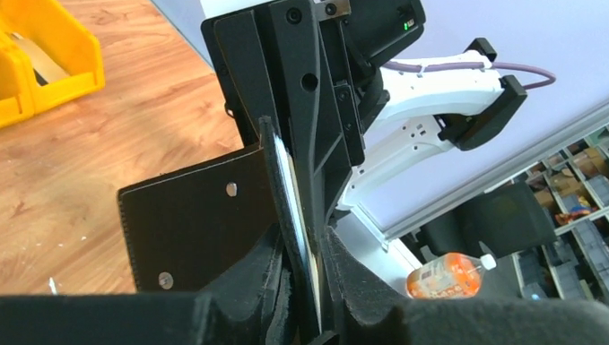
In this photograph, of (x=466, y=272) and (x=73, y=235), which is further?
(x=466, y=272)

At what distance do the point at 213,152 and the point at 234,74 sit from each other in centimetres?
53.1

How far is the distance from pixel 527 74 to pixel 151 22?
0.743 meters

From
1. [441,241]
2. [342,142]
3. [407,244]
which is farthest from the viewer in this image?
[407,244]

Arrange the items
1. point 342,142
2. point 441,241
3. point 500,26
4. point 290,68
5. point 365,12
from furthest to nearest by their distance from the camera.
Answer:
point 441,241
point 500,26
point 365,12
point 342,142
point 290,68

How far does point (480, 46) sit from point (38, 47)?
0.584 m

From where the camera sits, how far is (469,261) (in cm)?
86.6

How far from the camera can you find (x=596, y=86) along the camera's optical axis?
72.0 centimetres

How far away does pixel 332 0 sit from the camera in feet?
0.670

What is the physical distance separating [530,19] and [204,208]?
0.760 metres

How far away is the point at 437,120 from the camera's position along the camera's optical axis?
20.59 inches

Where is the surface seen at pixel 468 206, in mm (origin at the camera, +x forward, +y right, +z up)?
(2730, 1164, -243)

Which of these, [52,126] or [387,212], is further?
[387,212]

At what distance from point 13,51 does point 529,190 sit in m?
2.850

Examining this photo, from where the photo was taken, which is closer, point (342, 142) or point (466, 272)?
point (342, 142)

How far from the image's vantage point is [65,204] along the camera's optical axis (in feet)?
1.493

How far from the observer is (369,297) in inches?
2.93

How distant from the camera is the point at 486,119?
470mm

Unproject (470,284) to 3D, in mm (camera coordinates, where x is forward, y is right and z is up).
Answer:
(841, 364, -246)

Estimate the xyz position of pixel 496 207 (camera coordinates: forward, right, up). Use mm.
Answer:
(2597, 1298, -237)

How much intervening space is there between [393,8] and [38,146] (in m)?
0.446

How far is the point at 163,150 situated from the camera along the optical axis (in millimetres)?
616

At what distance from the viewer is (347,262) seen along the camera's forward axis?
0.323 ft
